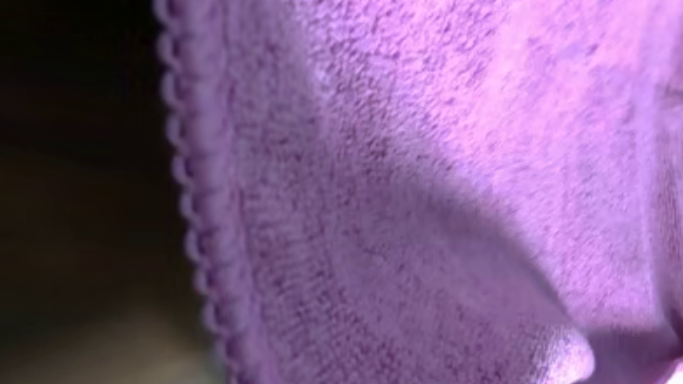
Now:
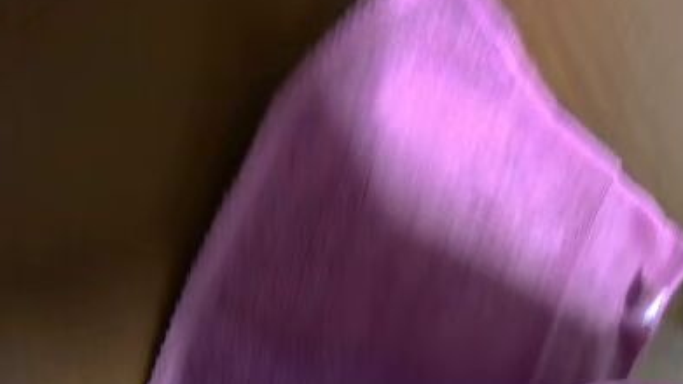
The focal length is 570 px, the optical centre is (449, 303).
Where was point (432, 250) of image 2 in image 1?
out of view
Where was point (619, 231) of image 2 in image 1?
out of view
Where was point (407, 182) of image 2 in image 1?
out of view
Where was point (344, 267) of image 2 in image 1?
out of view
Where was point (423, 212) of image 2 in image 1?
out of view
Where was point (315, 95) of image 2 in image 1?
out of view
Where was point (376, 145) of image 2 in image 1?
out of view
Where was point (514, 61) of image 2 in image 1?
out of view
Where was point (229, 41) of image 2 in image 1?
out of view
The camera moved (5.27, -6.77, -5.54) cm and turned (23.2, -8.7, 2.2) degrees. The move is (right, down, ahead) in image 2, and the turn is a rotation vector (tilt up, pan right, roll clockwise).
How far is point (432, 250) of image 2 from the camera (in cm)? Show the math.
In image 1: out of view, so can't triangulate
Estimated depth ≈ 17.7 cm
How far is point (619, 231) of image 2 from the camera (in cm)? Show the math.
In image 1: out of view, so can't triangulate
Estimated depth ≈ 29.1 cm
